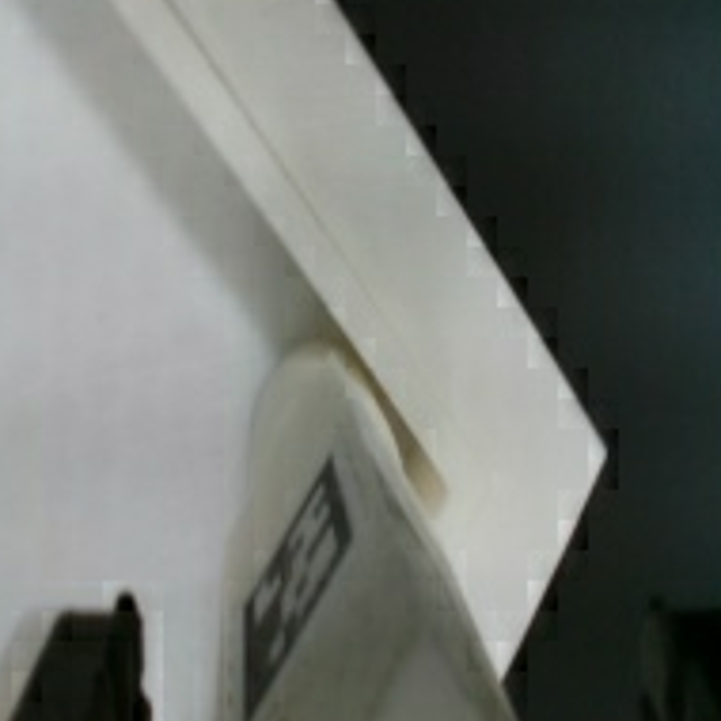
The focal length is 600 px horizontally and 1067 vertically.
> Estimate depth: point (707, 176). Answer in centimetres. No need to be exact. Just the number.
16
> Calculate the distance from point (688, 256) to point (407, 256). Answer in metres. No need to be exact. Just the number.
0.09
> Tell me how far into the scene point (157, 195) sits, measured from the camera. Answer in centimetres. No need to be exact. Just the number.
13
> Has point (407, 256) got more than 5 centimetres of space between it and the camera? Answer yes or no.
yes
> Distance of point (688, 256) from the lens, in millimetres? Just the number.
165
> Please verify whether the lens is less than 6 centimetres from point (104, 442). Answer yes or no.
no
